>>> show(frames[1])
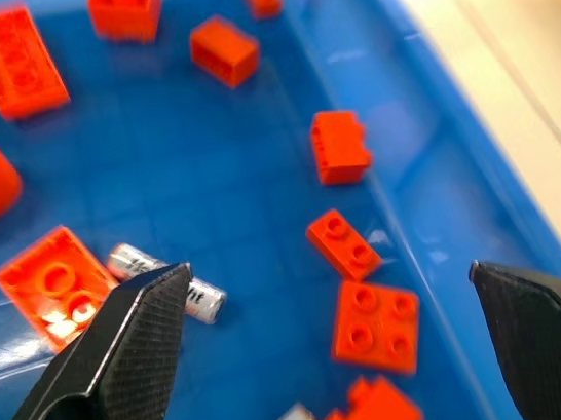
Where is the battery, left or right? left
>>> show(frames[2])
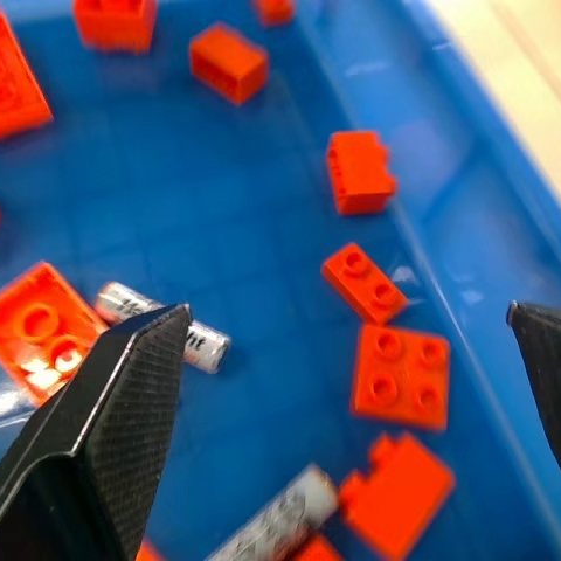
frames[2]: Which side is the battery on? left
